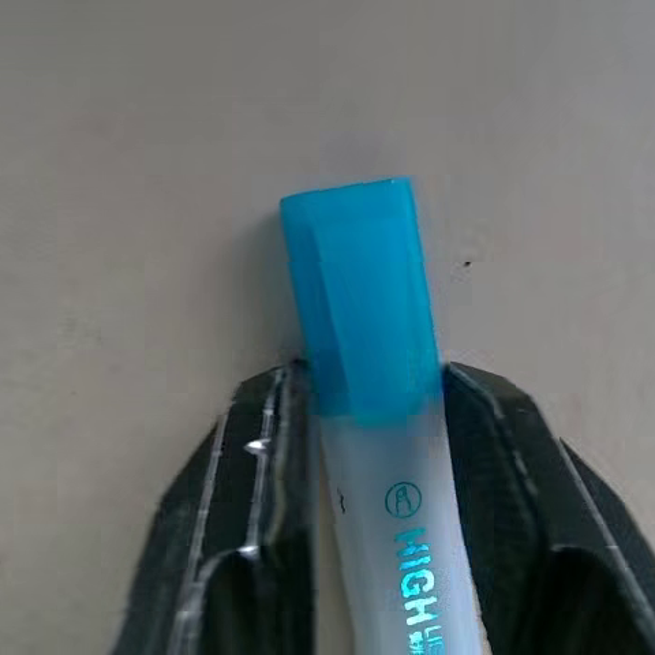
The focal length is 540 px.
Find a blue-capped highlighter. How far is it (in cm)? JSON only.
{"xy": [356, 272], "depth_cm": 8.7}
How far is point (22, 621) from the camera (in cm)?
9.4
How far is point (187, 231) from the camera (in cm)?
9.6
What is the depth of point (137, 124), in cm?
9.2
